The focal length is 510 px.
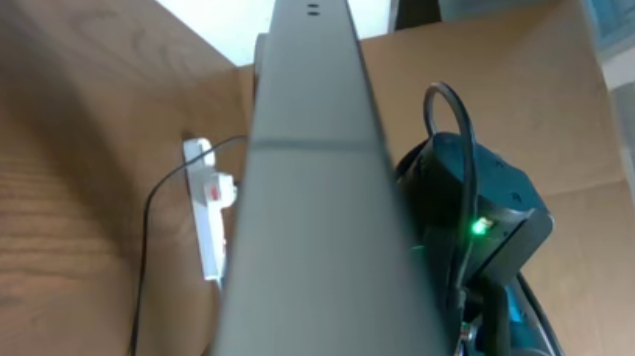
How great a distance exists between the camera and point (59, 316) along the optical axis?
1.300ft

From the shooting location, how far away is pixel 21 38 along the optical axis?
0.395m

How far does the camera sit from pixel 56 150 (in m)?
0.423

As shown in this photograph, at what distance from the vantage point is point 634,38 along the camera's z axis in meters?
2.320

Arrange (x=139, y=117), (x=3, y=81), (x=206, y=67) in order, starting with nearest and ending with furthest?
(x=3, y=81) < (x=139, y=117) < (x=206, y=67)

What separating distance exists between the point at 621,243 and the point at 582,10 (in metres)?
0.489

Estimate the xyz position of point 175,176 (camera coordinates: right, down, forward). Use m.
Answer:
(-0.193, -0.003, 0.680)

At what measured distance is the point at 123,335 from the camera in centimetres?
48.8

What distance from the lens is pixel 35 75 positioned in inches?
16.04

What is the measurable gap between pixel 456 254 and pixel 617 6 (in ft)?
11.959

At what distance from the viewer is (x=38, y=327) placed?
1.215 ft

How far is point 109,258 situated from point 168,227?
0.152m

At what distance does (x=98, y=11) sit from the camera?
1.746 ft

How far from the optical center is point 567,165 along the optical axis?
3.480 feet

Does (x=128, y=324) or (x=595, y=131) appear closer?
(x=128, y=324)

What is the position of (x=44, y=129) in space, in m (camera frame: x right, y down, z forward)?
(-0.228, -0.040, 0.410)

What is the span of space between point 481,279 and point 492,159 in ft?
0.198

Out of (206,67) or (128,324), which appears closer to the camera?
(128,324)

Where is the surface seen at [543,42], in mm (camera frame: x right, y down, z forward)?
(477, -287, 1062)

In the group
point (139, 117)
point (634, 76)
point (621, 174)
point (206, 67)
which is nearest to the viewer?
point (139, 117)

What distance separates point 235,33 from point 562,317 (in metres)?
0.870

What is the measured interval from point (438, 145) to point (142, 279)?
40.1cm

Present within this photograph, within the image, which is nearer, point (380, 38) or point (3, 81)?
point (3, 81)
